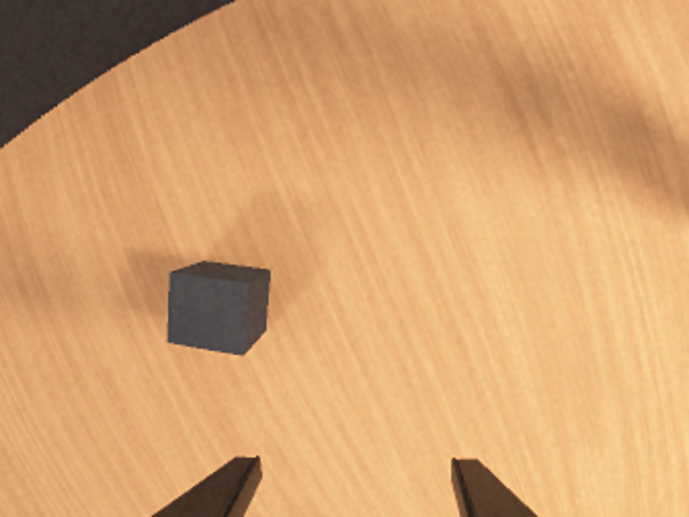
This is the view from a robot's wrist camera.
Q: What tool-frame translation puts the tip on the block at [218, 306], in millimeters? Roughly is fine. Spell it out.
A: left seventy millimetres, up thirty-three millimetres, forward eighty-seven millimetres
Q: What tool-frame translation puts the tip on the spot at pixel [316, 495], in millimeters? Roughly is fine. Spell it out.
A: left thirty-six millimetres, down one hundred millimetres, forward one hundred forty millimetres
